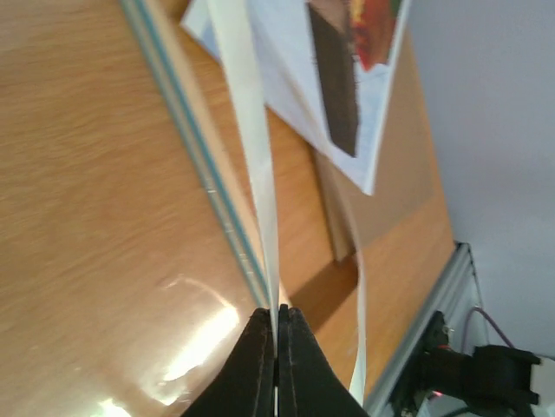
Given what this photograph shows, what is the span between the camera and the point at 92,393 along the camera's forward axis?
0.21 meters

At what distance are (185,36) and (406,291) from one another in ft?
1.48

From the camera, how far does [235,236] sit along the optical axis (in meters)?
0.28

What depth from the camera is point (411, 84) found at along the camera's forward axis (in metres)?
0.55

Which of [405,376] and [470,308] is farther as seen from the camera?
[470,308]

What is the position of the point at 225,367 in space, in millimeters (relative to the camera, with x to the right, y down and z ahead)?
(-9, 30, 63)

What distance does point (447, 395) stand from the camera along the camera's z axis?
0.49 meters

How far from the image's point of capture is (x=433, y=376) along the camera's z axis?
0.49 metres

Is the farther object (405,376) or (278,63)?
(405,376)

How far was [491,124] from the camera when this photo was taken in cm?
59.8

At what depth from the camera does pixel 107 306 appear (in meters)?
0.22

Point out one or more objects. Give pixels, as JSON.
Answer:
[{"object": "thin card", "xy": [251, 130]}]

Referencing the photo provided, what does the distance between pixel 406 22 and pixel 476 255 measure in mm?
494

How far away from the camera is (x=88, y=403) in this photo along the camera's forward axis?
20.6cm

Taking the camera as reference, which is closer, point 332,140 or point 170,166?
point 170,166

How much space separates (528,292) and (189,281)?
736 mm

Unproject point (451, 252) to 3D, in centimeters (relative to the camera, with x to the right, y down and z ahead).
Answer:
(34.4, 9.0, 65.7)

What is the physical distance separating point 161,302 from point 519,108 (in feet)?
2.07
